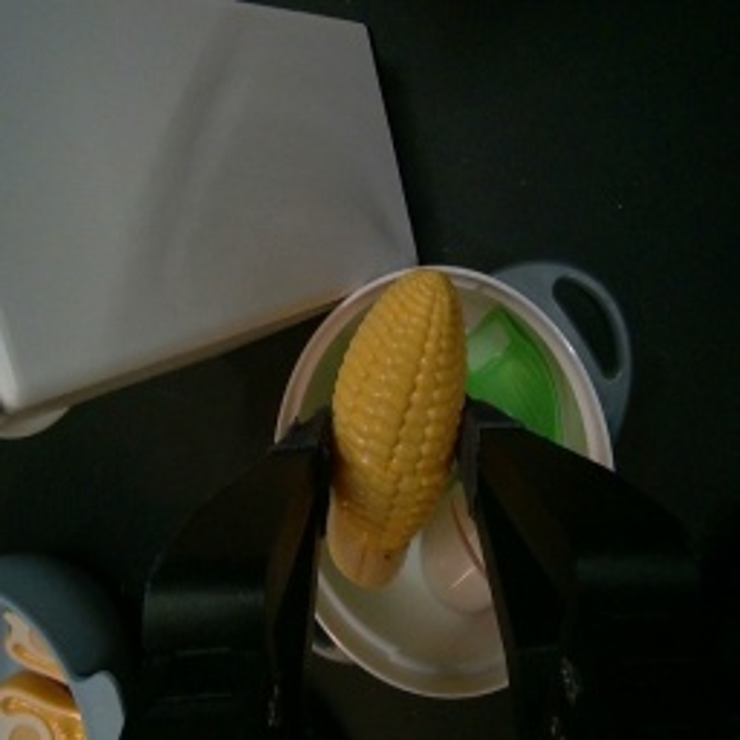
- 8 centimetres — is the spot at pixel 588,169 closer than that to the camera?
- No.
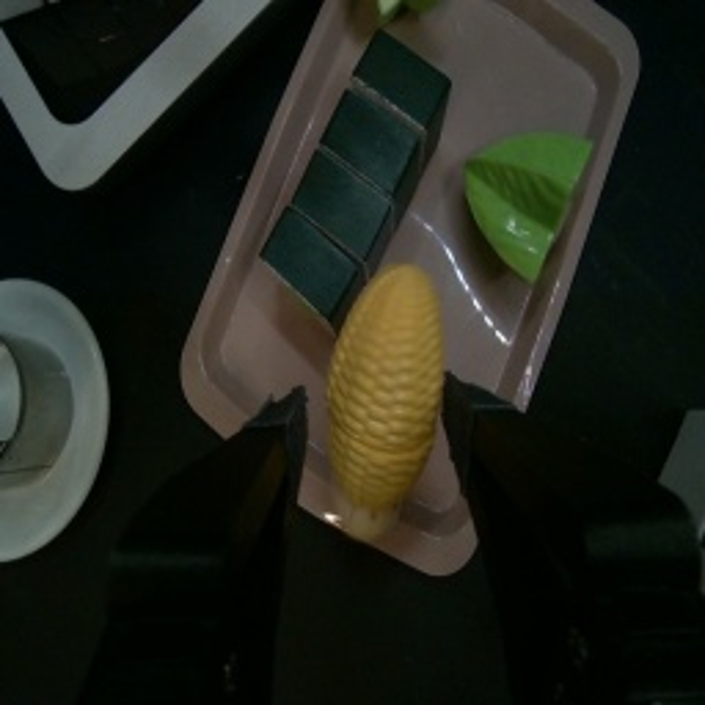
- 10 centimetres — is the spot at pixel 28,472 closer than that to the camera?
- No.
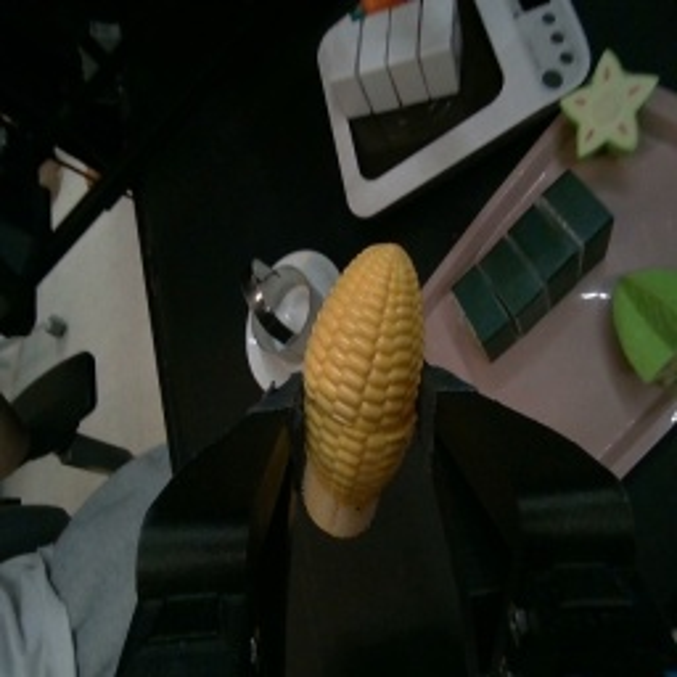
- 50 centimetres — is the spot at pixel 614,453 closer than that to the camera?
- Yes.
